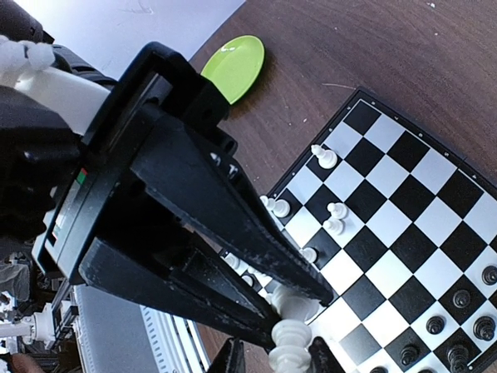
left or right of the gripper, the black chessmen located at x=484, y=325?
Right for the black chessmen located at x=484, y=325.
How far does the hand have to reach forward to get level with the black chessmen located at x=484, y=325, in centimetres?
I'd say 4.7cm.
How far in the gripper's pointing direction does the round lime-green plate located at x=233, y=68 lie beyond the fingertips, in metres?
0.430m or so.
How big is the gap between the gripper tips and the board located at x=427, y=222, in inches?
roughly 7.3in
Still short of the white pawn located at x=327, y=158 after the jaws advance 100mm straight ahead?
yes
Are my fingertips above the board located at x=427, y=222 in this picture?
No.
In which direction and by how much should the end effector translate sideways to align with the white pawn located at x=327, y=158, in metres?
Roughly 0.055m to the right for the white pawn located at x=327, y=158.
